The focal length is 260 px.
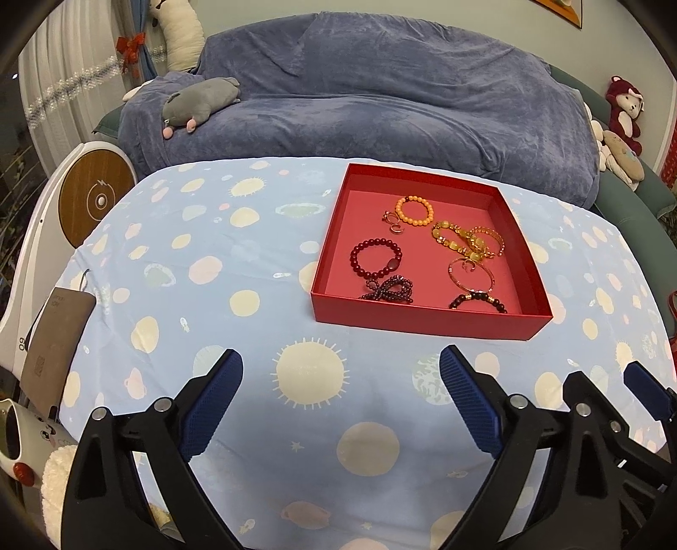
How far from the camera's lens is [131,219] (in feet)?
1.261

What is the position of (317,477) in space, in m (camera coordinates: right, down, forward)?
(-0.017, 0.161, 0.161)

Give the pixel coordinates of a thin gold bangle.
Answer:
[469,273]

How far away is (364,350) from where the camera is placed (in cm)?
23.6

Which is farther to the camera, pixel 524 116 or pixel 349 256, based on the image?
pixel 524 116

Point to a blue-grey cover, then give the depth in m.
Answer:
[380, 105], 0.871 m

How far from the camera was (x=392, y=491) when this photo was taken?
5.96 inches

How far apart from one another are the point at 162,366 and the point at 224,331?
0.272 ft

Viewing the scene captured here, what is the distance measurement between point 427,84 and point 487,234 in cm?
102.8

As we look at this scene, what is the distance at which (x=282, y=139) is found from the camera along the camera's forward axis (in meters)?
0.820

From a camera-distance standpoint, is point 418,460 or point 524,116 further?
point 524,116

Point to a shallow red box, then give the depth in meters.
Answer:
[419, 317], 0.221 meters

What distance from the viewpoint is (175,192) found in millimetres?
432

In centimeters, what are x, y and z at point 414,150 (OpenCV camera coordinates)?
(26.0, -42.9, 79.9)

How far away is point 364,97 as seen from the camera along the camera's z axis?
0.962 m

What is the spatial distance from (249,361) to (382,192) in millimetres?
310

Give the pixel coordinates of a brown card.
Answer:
[54, 343]

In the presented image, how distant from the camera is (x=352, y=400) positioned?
206mm

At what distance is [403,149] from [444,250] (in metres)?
0.633

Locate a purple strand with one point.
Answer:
(387,292)

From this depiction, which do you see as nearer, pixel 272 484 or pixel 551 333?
pixel 272 484

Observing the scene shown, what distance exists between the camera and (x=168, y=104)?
30.10 inches
